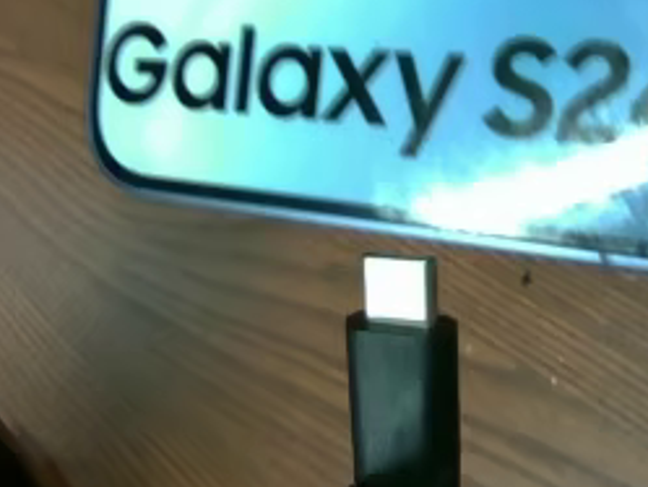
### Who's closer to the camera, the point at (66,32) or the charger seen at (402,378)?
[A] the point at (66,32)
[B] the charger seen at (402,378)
B

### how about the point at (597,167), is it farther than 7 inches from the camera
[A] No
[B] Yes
A

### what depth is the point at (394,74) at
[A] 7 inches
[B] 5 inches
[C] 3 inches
C

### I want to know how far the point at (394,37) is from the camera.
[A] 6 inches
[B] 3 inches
B

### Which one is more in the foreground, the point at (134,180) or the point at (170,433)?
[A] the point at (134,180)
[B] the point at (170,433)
A

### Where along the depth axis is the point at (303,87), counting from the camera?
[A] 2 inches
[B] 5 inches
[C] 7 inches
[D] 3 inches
D

